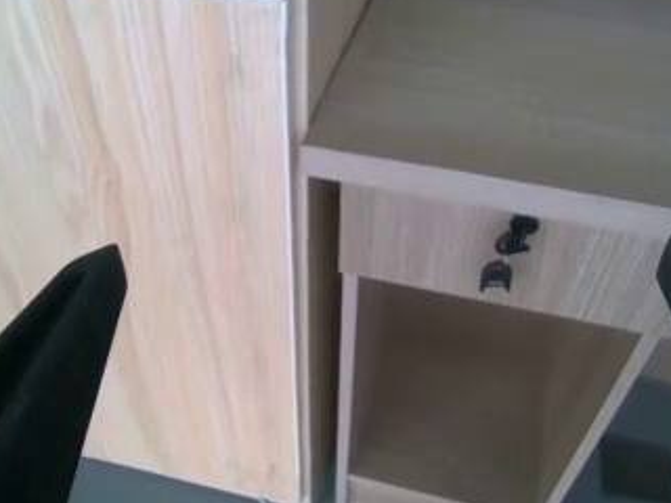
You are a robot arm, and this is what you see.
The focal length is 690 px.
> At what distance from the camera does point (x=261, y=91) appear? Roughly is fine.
About 50 cm from the camera.
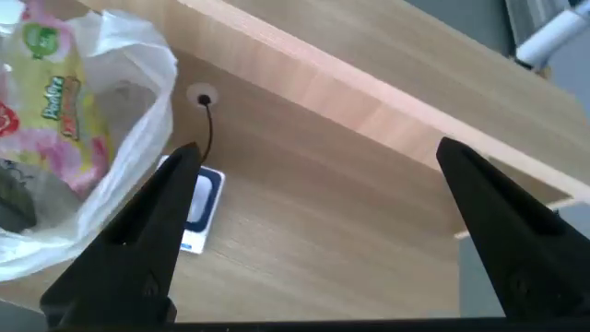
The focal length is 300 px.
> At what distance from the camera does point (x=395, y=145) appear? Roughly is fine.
About 66 cm from the camera.
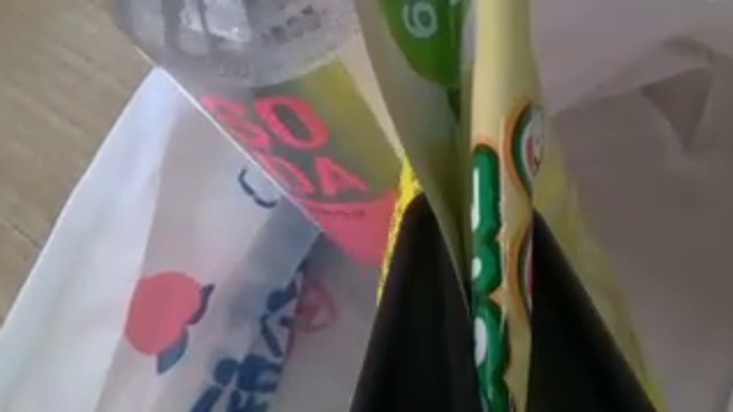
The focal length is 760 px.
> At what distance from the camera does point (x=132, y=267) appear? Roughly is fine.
About 21 cm from the camera.
